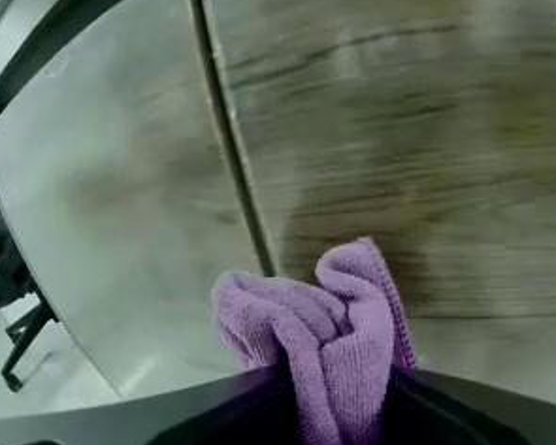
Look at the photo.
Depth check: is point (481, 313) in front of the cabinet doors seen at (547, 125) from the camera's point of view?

no

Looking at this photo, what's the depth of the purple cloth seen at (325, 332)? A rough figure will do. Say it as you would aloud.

nine centimetres

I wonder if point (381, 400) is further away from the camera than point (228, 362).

no

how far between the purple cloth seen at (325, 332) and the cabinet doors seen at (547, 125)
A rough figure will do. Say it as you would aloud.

eleven centimetres

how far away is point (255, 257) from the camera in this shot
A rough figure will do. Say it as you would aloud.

sixteen centimetres

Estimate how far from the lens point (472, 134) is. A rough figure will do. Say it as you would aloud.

nine centimetres

